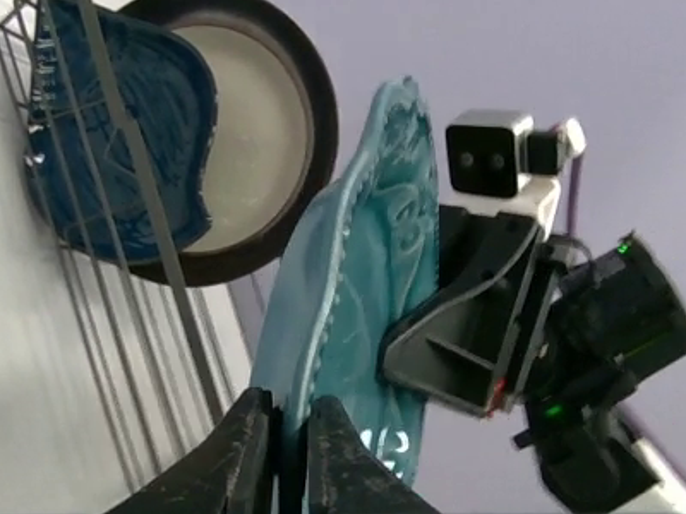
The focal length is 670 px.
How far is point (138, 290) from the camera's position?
58.4 cm

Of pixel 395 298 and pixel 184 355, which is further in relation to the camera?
pixel 184 355

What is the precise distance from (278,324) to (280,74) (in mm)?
379

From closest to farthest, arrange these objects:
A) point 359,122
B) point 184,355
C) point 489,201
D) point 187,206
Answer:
point 489,201 < point 187,206 < point 184,355 < point 359,122

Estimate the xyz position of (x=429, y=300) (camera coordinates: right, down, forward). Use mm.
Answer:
(38, 20, 298)

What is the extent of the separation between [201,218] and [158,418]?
19.0 centimetres

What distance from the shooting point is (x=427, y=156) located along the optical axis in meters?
0.246

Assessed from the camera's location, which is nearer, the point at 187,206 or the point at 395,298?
the point at 395,298

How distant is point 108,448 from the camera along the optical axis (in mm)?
469

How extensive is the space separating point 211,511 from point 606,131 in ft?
2.553

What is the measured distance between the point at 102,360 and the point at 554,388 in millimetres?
325

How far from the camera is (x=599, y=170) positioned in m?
0.772

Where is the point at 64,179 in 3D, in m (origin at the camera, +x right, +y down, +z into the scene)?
(-0.194, -0.054, 0.467)

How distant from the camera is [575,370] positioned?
0.401m

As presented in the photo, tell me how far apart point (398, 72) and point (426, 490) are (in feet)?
1.658

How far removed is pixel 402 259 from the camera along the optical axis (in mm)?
267

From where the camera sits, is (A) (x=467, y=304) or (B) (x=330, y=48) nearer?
(A) (x=467, y=304)

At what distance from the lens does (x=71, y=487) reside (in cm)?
41.7

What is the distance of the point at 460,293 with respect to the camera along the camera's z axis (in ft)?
1.000

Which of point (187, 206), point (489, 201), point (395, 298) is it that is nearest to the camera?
point (395, 298)

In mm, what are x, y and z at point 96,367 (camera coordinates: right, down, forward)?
(-182, 82, 485)

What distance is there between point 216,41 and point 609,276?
321 mm

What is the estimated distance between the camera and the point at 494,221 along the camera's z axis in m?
0.340
